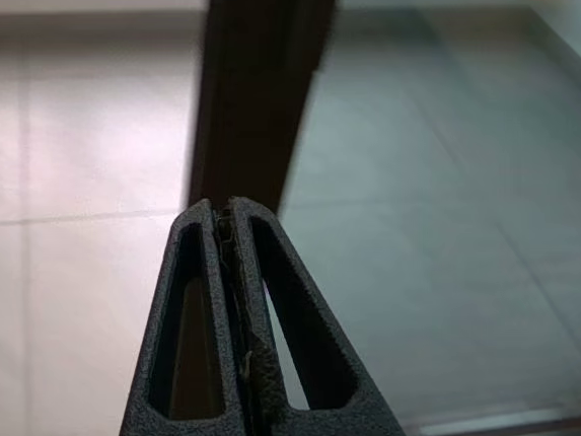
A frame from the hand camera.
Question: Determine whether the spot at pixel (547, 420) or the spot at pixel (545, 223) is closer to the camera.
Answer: the spot at pixel (547, 420)

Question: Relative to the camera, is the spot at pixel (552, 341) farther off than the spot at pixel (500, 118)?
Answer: no

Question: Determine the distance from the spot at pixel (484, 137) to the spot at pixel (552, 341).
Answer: 0.68 metres

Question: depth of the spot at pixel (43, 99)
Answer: 1.78 metres

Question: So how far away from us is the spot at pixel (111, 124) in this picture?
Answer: 1.76 metres

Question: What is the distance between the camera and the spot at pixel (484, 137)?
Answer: 2.02 metres

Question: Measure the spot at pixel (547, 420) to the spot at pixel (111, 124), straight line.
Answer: 1.26 metres

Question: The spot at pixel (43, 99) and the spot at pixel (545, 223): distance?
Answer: 1.40 metres

